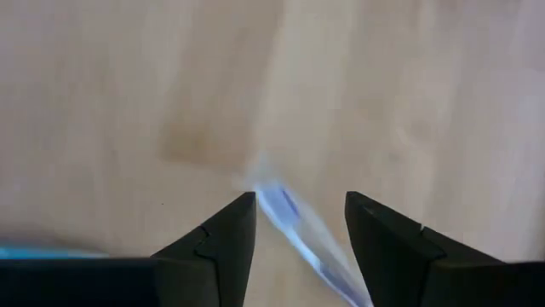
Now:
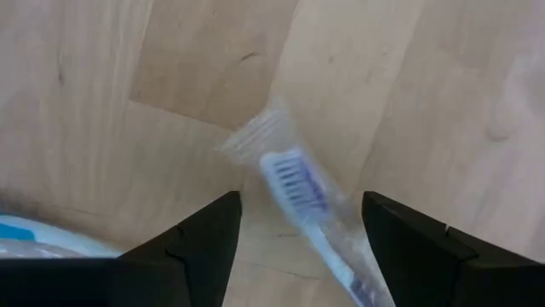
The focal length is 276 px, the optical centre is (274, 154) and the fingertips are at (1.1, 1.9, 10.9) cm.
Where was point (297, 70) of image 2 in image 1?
[272, 129]
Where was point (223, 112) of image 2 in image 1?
[226, 161]
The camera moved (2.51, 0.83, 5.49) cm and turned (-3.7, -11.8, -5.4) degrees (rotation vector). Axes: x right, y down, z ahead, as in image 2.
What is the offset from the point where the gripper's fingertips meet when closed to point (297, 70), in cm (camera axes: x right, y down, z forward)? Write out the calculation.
Match in image 1: (272, 129)
Lens distortion: small
Without the rotation = (272, 129) rotated by (3.7, 11.8, 5.4) degrees = (333, 113)
Parallax in y = 113 - 70 = 43 px
Pixels from centre = 113 - 154 = -41 px
Depth = (focal length * move down - pixels from centre * move ahead) / parallax = (276 * 0.83 - (-41) * 5.49) / 43 = (229.08 - (-225.09)) / 43 = 454.17 / 43 = 10.6 cm
Right of the camera = (x - centre x) * depth / focal length = (297 - 274) * 10.6 / 276 = 0.9 cm
Down from the camera = (y - centre y) * depth / focal length = (70 - 154) * 10.6 / 276 = -3.2 cm
From the fingertips = (right, down, depth) - fingertips = (0.9, -3.2, 10.6) - (1.1, 1.9, 10.9) = (-0.2, -5.1, -0.3) cm
Between the fingers? no
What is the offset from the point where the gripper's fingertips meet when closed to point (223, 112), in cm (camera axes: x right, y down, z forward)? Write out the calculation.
Match in image 1: (226, 161)
Lens distortion: small
Without the rotation = (226, 161) rotated by (3.7, 11.8, 5.4) degrees = (284, 141)
Parallax in x = 284 - 223 = 61 px
Pixels from centre = 284 - 274 = 10 px
Depth = (focal length * move right - pixels from centre * move ahead) / parallax = (276 * 2.51 - 10 * 5.49) / 61 = (692.76 - 54.9) / 61 = 637.86 / 61 = 10.5 cm
Right of the camera = (x - centre x) * depth / focal length = (223 - 274) * 10.5 / 276 = -1.9 cm
Down from the camera = (y - centre y) * depth / focal length = (112 - 154) * 10.5 / 276 = -1.6 cm
From the fingertips = (right, down, depth) - fingertips = (-1.9, -1.6, 10.5) - (1.1, 1.9, 10.9) = (-3.0, -3.5, -0.4) cm
Between the fingers? no
